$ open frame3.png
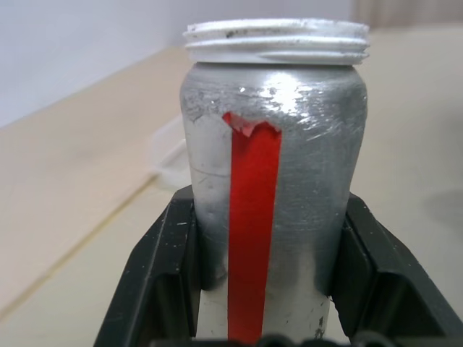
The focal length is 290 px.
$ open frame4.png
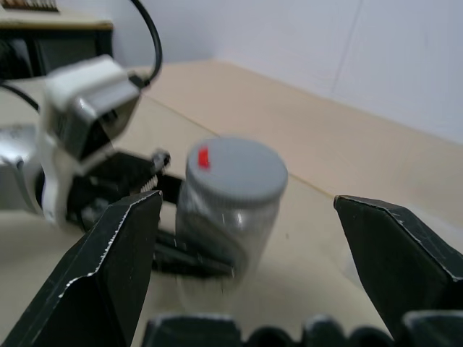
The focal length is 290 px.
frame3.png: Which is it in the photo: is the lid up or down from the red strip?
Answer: up
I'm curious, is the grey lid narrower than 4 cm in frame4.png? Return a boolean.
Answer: false
